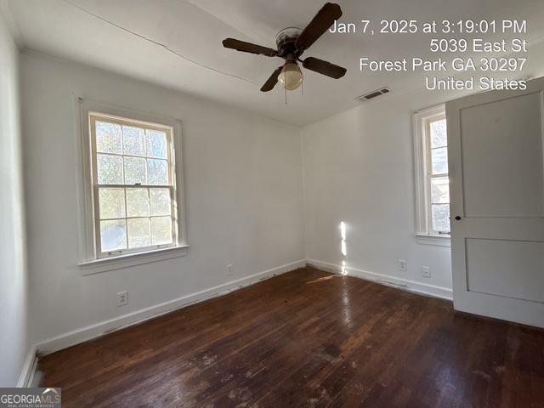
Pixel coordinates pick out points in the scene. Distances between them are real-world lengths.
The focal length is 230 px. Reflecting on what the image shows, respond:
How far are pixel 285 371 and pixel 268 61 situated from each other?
8.57ft

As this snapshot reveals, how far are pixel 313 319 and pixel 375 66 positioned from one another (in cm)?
268

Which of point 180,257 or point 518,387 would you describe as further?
point 180,257

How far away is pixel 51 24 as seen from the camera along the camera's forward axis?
167cm

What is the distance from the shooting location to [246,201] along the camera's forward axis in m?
3.42

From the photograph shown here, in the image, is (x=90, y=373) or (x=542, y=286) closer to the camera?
(x=90, y=373)

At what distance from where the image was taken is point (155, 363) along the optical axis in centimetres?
181

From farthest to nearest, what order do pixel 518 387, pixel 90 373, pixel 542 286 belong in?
pixel 542 286 → pixel 90 373 → pixel 518 387

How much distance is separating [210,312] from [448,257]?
280 centimetres

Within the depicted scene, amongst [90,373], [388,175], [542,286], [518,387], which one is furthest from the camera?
[388,175]

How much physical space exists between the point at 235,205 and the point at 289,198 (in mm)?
1118

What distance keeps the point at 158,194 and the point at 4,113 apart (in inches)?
51.9

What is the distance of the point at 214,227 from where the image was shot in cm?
307

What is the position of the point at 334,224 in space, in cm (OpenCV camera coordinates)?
(103, 34, 382)

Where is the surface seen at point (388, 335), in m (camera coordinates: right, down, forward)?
(1.03, 1.16, 2.04)

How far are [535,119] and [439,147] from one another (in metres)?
0.81

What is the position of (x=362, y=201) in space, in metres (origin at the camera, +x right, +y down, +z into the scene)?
(1.35, -0.04, 3.44)

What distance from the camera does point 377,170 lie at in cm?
324

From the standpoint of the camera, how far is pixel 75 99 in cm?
211

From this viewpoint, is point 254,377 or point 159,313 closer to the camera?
point 254,377

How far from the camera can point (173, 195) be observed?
272cm

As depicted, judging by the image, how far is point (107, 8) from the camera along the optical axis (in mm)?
1568

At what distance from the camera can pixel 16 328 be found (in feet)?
5.00
